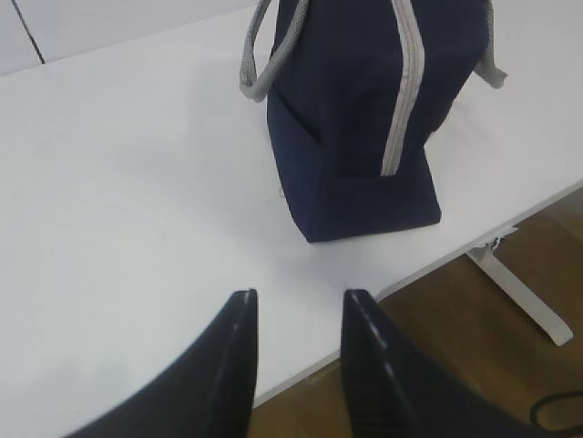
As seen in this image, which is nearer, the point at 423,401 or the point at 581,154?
the point at 423,401

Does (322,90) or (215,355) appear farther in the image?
(322,90)

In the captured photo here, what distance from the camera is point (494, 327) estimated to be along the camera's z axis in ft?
3.476

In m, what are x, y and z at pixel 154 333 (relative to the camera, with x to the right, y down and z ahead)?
(-0.107, 0.101, 0.352)

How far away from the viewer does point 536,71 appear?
1.936 ft

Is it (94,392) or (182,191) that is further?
(182,191)

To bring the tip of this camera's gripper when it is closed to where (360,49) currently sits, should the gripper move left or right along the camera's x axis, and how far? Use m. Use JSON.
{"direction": "right", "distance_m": 0.039}

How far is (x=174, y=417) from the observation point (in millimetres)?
64

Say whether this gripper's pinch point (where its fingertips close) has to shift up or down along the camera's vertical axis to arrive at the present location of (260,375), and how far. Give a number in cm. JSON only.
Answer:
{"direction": "down", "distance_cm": 9.1}

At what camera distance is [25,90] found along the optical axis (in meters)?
0.560

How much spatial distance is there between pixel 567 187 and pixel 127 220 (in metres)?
0.436

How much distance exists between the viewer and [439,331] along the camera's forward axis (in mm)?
1050

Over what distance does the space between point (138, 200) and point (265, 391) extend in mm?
226

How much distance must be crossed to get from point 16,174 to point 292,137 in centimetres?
30.4

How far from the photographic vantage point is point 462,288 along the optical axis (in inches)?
44.26

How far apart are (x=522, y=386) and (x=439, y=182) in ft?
2.447

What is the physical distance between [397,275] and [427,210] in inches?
2.70

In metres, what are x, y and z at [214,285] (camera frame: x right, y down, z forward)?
(-0.065, 0.069, 0.380)

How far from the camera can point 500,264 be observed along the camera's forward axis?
115.2 centimetres

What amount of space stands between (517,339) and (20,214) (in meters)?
1.034

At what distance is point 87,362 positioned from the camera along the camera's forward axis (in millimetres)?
337

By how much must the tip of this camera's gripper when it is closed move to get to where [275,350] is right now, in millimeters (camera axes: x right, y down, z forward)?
(-15, 77, 224)

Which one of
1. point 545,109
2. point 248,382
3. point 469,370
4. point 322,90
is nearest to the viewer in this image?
point 248,382

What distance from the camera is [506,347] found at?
1029 millimetres

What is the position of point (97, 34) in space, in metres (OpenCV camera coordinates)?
(-0.266, -0.232, 0.619)

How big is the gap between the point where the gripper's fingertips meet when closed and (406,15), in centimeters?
22.7

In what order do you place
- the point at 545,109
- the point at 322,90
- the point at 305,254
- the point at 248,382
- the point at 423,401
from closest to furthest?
the point at 423,401, the point at 248,382, the point at 322,90, the point at 305,254, the point at 545,109
